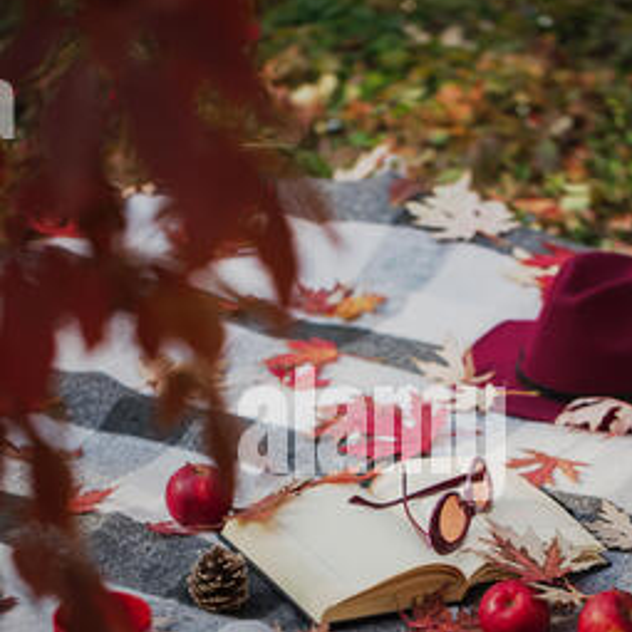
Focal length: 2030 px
distance from camera to the open book?
Options: 6.6 feet | 11.4 feet
6.6 feet
The hat crown and the sunglasses: which of them is farther from the lens?
Options: the sunglasses | the hat crown
the hat crown
In person, which is bigger, the sunglasses or the open book?
Options: the sunglasses | the open book
the open book
